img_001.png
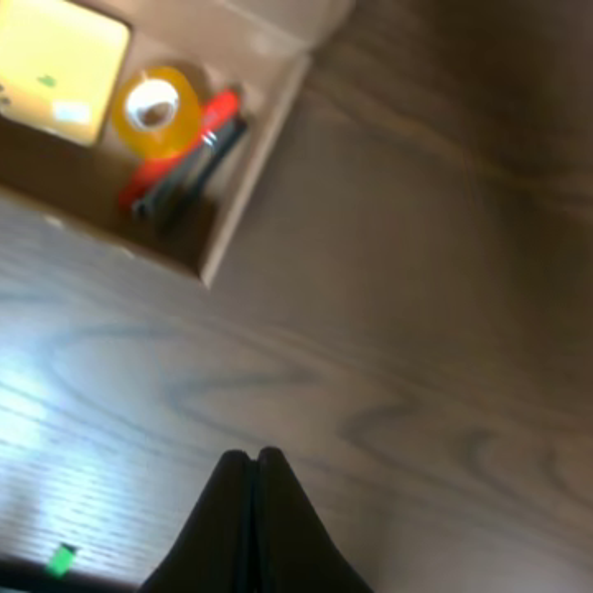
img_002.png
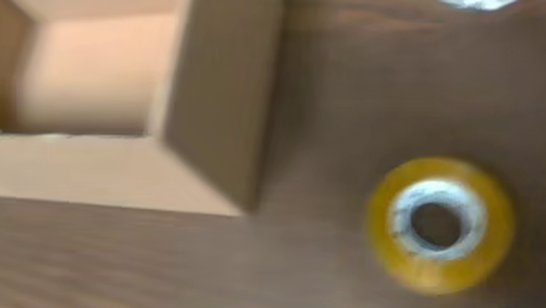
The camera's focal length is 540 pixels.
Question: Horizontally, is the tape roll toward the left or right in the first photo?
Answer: left

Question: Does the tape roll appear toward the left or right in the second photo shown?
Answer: right

